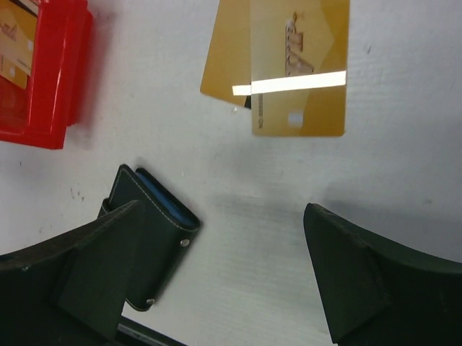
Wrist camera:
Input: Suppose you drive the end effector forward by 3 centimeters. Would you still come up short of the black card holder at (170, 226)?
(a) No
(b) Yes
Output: (a) No
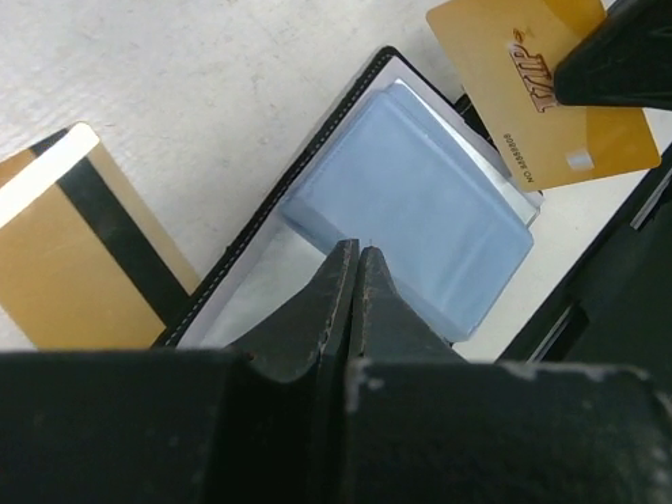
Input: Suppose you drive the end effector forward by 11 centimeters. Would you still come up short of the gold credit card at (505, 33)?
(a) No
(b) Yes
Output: (a) No
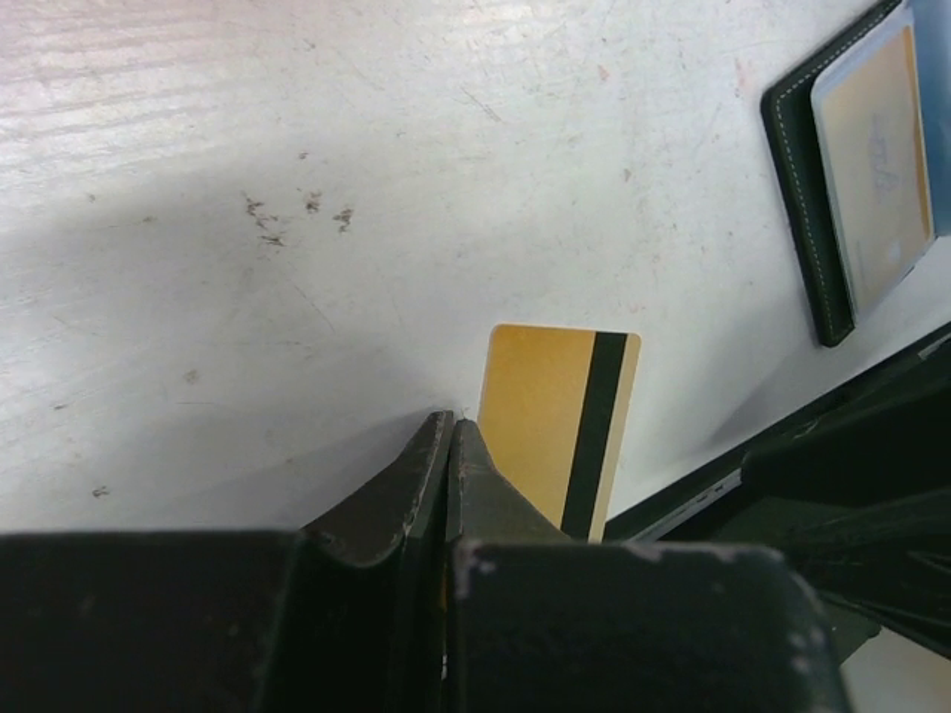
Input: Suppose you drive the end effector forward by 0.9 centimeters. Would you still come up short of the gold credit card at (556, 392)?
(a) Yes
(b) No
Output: (a) Yes
